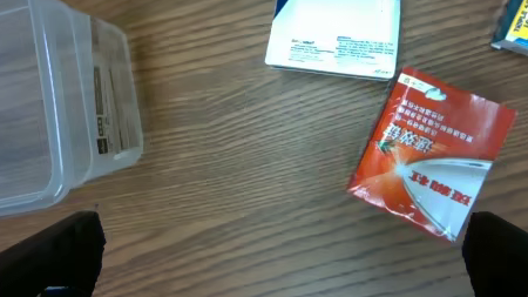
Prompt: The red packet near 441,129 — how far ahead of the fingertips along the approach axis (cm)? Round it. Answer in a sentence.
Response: It's 13 cm.

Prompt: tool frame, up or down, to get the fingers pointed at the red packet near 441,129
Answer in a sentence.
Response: Shift down.

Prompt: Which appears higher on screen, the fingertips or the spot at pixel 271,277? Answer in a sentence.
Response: The fingertips are higher in the photo.

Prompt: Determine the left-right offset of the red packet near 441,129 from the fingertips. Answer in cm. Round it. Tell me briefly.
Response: Close to 10 cm right.

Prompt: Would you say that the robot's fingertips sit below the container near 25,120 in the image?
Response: Yes.

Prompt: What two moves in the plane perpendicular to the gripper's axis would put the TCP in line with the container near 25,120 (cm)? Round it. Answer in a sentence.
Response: Move 22 cm left and 9 cm down.

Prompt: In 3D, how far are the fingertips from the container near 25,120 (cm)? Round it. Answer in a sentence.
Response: The container near 25,120 is 32 cm away.

